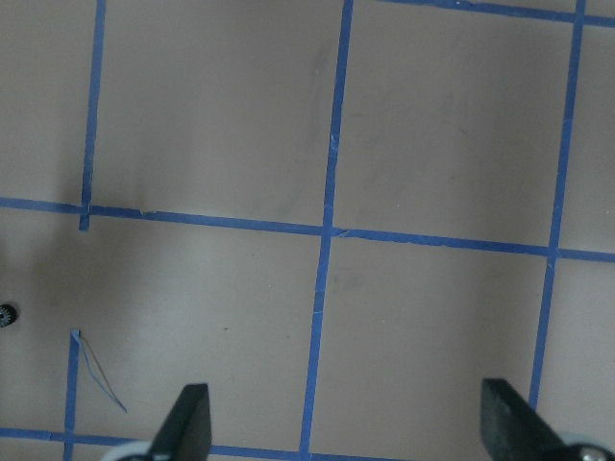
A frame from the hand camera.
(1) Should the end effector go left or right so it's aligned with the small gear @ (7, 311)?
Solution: left
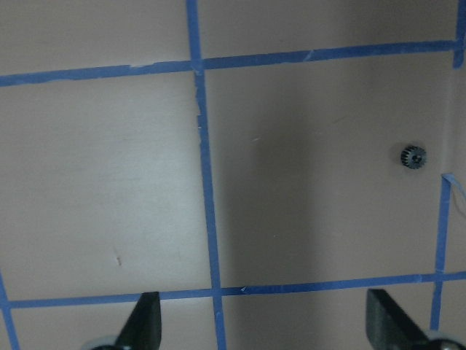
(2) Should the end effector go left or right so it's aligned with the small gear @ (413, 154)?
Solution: right
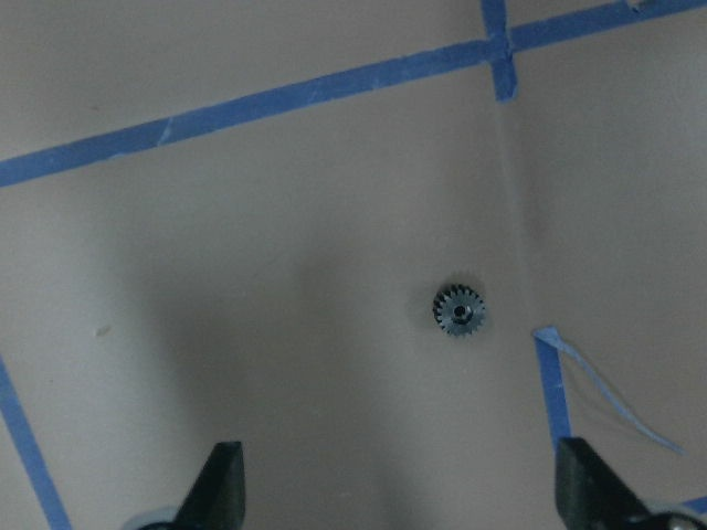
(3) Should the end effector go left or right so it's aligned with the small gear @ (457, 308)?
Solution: right
